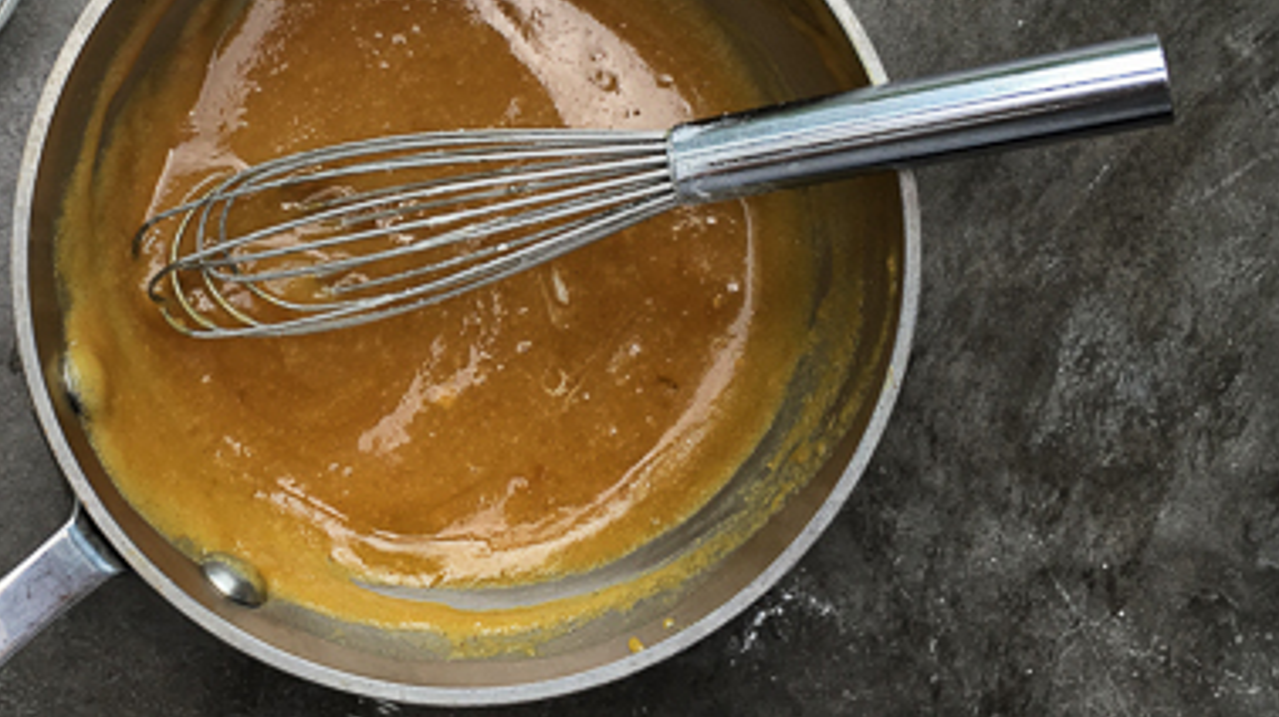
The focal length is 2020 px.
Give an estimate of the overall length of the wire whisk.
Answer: 23.5 cm
